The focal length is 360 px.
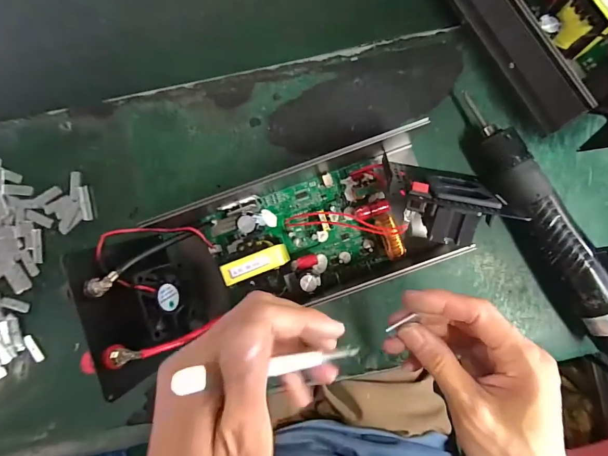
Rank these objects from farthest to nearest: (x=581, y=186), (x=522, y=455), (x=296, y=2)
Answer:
(x=296, y=2), (x=581, y=186), (x=522, y=455)

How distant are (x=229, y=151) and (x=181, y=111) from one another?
56mm

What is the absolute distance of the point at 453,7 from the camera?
307mm

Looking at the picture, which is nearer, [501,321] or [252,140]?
[501,321]

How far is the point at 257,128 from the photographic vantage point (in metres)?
0.318

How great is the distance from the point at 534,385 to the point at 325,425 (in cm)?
28.3

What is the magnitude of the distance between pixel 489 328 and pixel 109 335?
0.243m

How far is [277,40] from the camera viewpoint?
0.327 meters

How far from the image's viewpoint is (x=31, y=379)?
330 mm

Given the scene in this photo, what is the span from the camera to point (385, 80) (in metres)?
0.310

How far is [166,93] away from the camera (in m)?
0.326

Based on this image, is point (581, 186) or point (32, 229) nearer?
point (581, 186)

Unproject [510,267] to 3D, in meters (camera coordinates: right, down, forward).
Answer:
(0.181, 0.035, 0.300)

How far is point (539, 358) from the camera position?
0.638ft

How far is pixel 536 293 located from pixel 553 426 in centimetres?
12.8

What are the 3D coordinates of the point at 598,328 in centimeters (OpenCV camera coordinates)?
(23.0, 7.8, 26.3)

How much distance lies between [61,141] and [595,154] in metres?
0.468

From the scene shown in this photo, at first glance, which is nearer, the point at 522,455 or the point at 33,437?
the point at 522,455

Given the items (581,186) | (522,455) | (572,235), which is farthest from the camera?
(581,186)

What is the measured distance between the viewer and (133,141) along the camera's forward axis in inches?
12.81

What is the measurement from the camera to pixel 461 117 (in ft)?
1.000

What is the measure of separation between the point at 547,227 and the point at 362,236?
14.4 centimetres

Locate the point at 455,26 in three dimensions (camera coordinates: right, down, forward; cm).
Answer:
(13.5, -17.9, 30.8)
